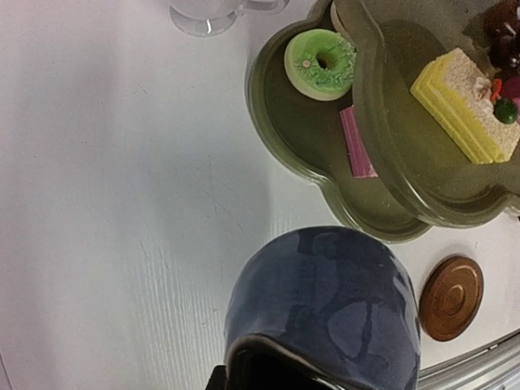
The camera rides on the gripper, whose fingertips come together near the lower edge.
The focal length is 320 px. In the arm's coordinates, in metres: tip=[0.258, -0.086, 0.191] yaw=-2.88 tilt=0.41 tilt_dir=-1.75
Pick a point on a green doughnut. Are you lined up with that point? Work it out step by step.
Green doughnut: pixel (320, 60)
Going straight down, the gripper lands at: (241, 378)
Offset right in the image ≈ 0.101 m
Offset up in the image ≈ 0.180 m
Image right, in the arm's axes = (cos(yaw), sin(yaw)) = (cos(-2.88), sin(-2.88)) = (-0.966, -0.259)
Image up, in the arm's axes = (-sin(yaw), cos(yaw)) = (0.259, -0.966)
Move = offset right × image right + offset up × image up = 0.101 × (-0.966, -0.259) + 0.180 × (0.259, -0.966) = (-0.051, -0.200) m
Target = tip + move = (0.258, -0.086) + (-0.051, -0.200) = (0.207, -0.286) m
Distance to move = √((-0.051)² + (-0.200)²) = 0.206 m
Lined up (within 0.02 m)? 0.206 ≥ 0.02, so no
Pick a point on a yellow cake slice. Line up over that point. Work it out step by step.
Yellow cake slice: pixel (465, 105)
Going straight down, the gripper lands at: (241, 378)
Offset right in the image ≈ 0.121 m
Offset up in the image ≈ 0.106 m
Image right, in the arm's axes = (cos(yaw), sin(yaw)) = (cos(-2.88), sin(-2.88)) = (-0.966, -0.259)
Image up, in the arm's axes = (-sin(yaw), cos(yaw)) = (0.259, -0.966)
Move = offset right × image right + offset up × image up = 0.121 × (-0.966, -0.259) + 0.106 × (0.259, -0.966) = (-0.089, -0.134) m
Target = tip + move = (0.258, -0.086) + (-0.089, -0.134) = (0.169, -0.220) m
Distance to move = √((-0.089)² + (-0.134)²) = 0.161 m
Lined up already (within 0.02 m)? 0.161 ≥ 0.02, so no
